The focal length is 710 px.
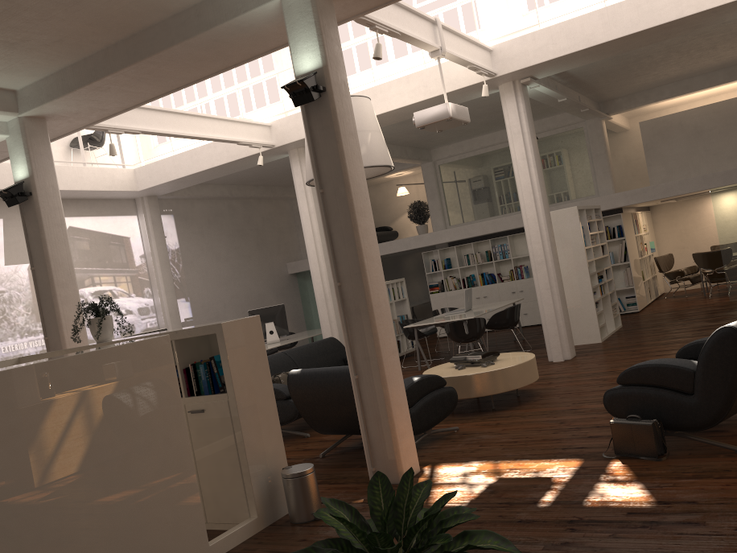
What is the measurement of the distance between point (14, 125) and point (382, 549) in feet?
27.3

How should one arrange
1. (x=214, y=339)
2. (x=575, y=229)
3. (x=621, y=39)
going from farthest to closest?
(x=575, y=229) > (x=621, y=39) > (x=214, y=339)

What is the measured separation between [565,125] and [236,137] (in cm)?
916

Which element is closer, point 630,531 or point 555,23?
point 630,531

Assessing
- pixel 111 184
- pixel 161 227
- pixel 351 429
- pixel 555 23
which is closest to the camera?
pixel 351 429

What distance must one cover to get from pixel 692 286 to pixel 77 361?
19547mm

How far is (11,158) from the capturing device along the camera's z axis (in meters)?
9.65

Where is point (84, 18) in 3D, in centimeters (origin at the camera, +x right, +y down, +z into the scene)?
(-302, -274, 766)

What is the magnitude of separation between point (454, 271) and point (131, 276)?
28.5 ft

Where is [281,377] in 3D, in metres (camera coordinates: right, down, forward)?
(-1.35, 1.57, 11.02)

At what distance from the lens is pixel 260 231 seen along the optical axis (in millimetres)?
21418

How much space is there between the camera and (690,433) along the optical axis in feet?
22.7

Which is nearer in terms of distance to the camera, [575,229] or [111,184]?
[575,229]

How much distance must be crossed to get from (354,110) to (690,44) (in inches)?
291

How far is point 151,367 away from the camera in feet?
18.7

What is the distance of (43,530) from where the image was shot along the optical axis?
4.72m

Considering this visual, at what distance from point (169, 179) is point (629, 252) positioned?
11.1 meters

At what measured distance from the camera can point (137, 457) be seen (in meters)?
5.44

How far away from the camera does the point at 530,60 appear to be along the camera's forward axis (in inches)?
457

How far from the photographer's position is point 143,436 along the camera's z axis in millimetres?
5525

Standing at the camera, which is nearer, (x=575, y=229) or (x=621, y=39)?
(x=621, y=39)

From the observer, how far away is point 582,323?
1396cm

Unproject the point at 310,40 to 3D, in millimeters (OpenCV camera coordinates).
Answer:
(-576, -2331, 7097)
